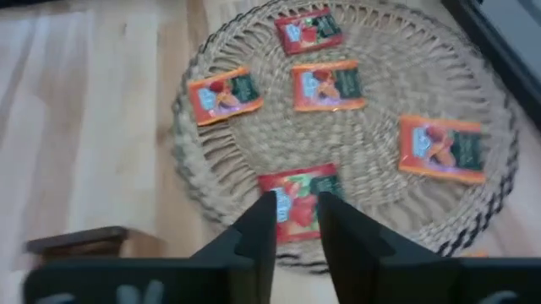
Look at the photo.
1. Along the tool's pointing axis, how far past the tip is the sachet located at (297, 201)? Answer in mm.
124
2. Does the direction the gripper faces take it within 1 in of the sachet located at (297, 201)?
nope
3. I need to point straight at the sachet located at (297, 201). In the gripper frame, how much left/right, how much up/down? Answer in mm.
right 11, then down 72
